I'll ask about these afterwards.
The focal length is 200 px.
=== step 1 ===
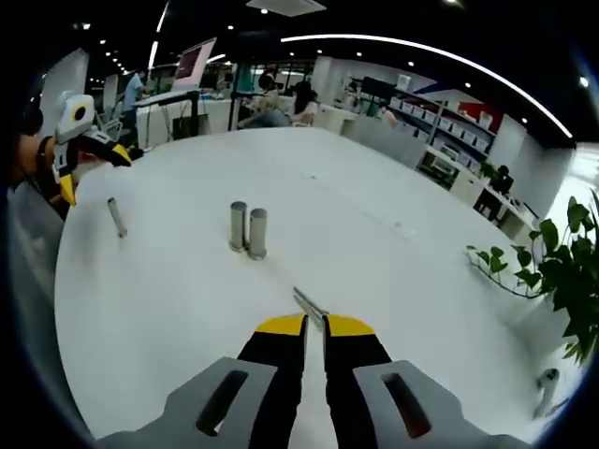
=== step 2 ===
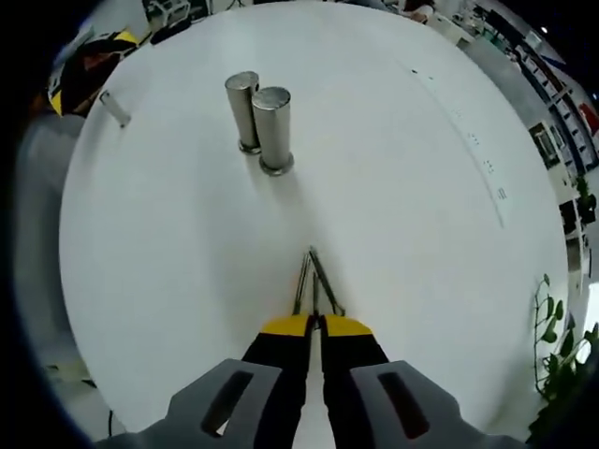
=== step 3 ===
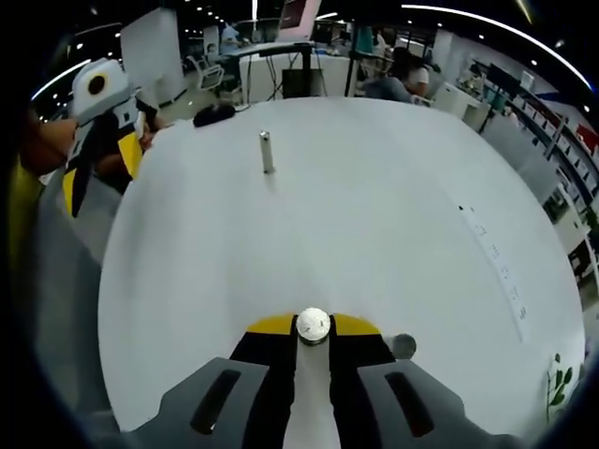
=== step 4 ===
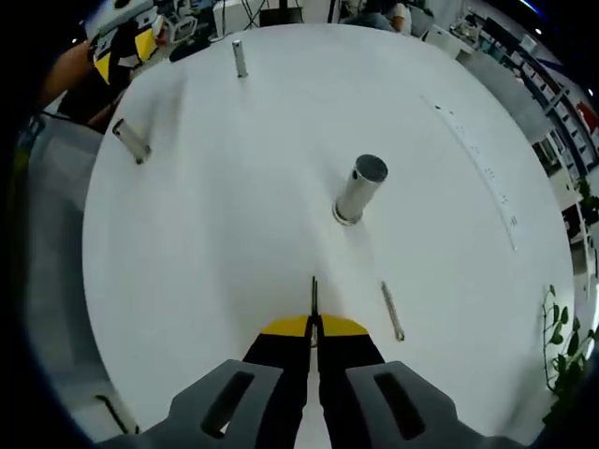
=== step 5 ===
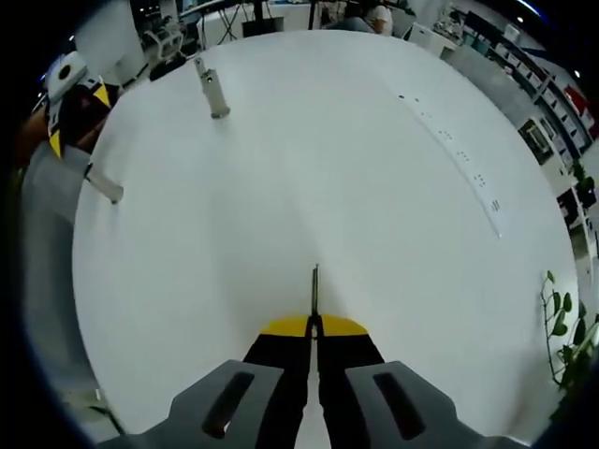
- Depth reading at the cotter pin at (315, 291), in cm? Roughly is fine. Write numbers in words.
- fourteen centimetres
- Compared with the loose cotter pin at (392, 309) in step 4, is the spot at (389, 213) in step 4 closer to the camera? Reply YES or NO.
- NO
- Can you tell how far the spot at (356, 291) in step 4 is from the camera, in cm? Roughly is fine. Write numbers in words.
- fifteen centimetres
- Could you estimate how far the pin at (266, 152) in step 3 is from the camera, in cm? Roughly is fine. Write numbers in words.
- twenty-five centimetres
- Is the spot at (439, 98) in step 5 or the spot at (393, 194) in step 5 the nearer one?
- the spot at (393, 194) in step 5
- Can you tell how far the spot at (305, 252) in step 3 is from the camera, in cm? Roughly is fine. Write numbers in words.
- twenty-one centimetres
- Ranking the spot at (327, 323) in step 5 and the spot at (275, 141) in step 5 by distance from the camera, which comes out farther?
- the spot at (275, 141) in step 5
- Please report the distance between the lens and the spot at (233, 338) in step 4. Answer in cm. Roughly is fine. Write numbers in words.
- thirteen centimetres
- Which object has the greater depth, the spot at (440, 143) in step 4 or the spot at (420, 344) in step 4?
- the spot at (440, 143) in step 4
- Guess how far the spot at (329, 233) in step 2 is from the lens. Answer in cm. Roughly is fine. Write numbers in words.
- fourteen centimetres
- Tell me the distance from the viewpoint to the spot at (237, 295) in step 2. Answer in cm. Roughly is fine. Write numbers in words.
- twelve centimetres
